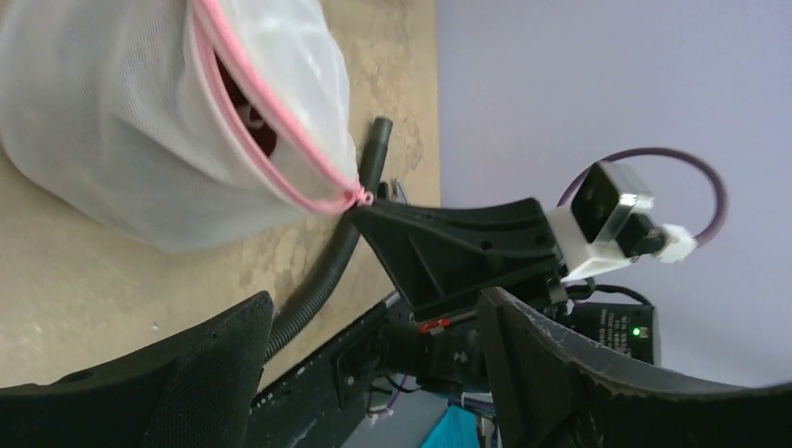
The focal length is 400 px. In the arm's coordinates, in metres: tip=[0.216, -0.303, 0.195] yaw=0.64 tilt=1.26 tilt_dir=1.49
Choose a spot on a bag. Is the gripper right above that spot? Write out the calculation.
Bag: pixel (174, 98)
Spot straight below the gripper: (98, 264)
Gap right in the picture ≈ -0.035 m, ignoring height (the point only appears right of the landing spot because of the viewpoint)
Gap up in the picture ≈ 0.071 m
Picture right, in the arm's axes = (cos(yaw), sin(yaw)) = (cos(0.64), sin(0.64)) = (0.802, 0.597)
Picture up, in the arm's axes = (-sin(yaw), cos(yaw)) = (-0.597, 0.802)
Move = gap right × picture right + gap up × picture up = -0.035 × (0.802, 0.597) + 0.071 × (-0.597, 0.802) = (-0.070, 0.036) m
Goal = tip + move = (0.216, -0.303) + (-0.070, 0.036) = (0.146, -0.267) m
Length of the move = √((-0.070)² + 0.036²) = 0.079 m
Lined up (within 0.02 m)? 0.079 ≥ 0.02, so no
